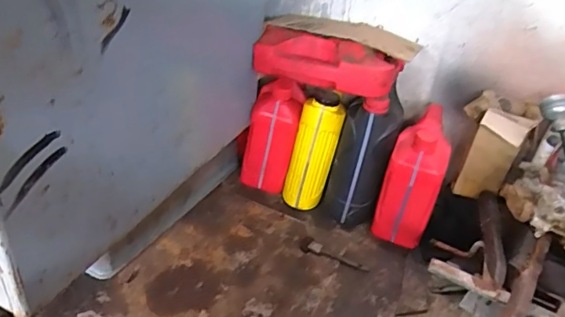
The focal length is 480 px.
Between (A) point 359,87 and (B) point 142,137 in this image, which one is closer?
(B) point 142,137

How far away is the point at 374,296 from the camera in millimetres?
953

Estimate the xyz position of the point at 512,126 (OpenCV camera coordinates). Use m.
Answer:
(0.444, -0.061, 0.927)

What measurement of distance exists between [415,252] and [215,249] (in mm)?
442

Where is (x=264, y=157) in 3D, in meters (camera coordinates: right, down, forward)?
(-0.041, -0.003, 1.119)

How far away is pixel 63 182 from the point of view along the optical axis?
24.25 inches

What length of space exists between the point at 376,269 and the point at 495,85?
46.3 centimetres

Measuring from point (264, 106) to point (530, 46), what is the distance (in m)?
0.55

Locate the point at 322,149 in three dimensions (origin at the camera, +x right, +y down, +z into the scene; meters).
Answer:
(0.087, -0.019, 1.038)

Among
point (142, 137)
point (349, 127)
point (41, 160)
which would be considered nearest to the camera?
point (41, 160)

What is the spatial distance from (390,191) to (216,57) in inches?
18.47

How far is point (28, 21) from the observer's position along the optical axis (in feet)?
1.64

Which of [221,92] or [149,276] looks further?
[221,92]

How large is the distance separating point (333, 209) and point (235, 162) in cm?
27.0

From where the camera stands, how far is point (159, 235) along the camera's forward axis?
1.02 m

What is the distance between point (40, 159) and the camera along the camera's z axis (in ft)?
1.83

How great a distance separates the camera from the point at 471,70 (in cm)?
101.2

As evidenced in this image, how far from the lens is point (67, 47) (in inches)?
21.66

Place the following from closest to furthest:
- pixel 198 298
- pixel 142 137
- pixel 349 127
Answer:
pixel 142 137 < pixel 198 298 < pixel 349 127

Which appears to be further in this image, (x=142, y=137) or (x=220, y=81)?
(x=220, y=81)

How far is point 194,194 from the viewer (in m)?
1.10

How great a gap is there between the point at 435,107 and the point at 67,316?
33.07 inches

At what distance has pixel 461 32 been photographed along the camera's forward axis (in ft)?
3.22
